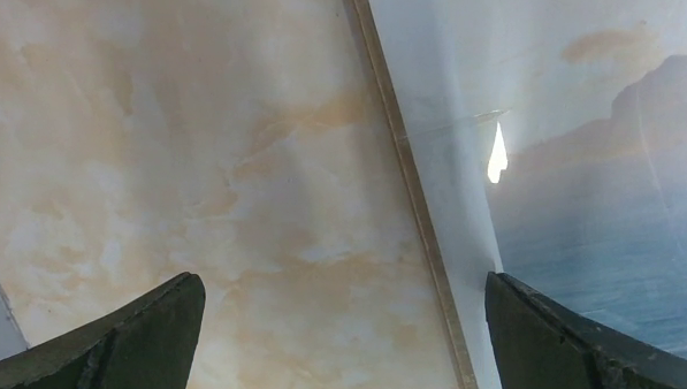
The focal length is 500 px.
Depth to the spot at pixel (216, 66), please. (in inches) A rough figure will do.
6 inches
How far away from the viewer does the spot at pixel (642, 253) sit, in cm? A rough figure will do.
14 centimeters
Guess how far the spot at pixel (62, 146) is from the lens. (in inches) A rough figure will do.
7 inches
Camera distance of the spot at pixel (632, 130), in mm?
133 millimeters
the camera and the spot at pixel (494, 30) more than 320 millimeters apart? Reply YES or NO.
NO
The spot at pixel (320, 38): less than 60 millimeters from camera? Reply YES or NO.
NO
